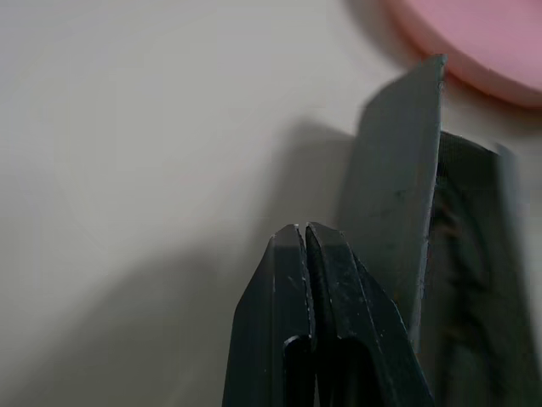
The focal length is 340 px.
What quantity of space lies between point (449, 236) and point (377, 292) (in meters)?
0.096

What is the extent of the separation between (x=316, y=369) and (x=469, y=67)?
200 mm

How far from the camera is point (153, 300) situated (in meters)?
0.112

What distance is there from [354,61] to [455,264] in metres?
0.127

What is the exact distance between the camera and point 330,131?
0.543ft

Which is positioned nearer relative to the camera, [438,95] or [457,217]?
[438,95]

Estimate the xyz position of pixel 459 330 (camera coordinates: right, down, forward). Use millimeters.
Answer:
(73, 49, 129)

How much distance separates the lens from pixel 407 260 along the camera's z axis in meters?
0.086

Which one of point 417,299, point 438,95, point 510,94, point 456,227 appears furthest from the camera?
point 510,94

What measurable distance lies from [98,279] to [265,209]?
0.065 meters

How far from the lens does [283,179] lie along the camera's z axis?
147 millimetres

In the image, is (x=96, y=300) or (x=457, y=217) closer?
(x=96, y=300)

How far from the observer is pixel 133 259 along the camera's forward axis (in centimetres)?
11.7

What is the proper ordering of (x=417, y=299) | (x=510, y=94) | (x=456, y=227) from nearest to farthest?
(x=417, y=299) → (x=456, y=227) → (x=510, y=94)

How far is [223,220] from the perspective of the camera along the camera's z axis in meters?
0.132

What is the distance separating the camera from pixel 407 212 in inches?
3.72

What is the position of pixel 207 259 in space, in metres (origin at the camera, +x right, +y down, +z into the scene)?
(-0.023, 0.020, 0.123)

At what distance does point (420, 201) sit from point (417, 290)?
2.5cm

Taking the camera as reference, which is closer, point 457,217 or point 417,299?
point 417,299

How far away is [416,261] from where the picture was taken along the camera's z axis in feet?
0.273

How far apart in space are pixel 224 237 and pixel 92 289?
1.87 inches

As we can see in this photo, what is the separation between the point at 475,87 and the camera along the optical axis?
20.3cm

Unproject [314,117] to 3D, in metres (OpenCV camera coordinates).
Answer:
(0.022, -0.043, 0.168)
